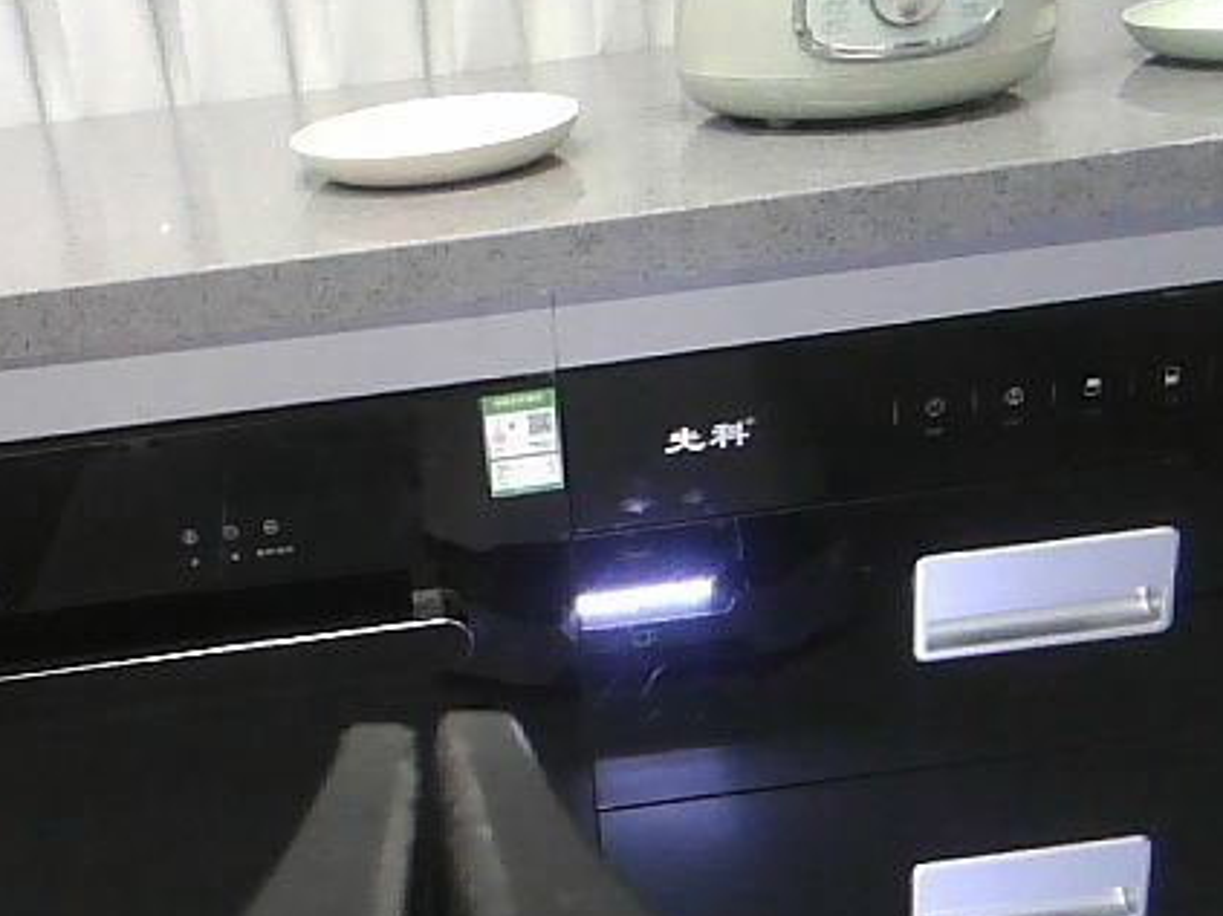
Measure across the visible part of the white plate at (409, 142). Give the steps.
Physical size: about 17.1 cm
Endpoints: (300, 154), (567, 127)
Size in the image = sqrt((567 - 300)^2 + (154 - 127)^2) = 268 px
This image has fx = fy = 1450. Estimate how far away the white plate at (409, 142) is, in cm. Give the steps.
Depth = focal length * physical size / size in the image = 1450 * 17.1 / 268 = 92.5 cm
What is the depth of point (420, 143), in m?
1.005
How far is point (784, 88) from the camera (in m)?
0.899
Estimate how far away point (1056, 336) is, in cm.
84.4
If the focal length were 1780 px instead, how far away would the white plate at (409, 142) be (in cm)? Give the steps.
Depth = focal length * physical size / size in the image = 1780 * 17.1 / 268 = 113.6 cm
